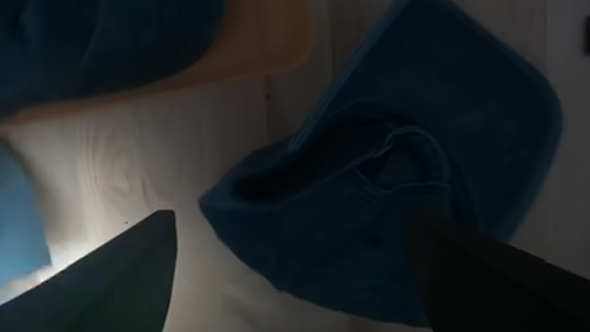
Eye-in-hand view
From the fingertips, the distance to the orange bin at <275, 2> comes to 0.22 meters.
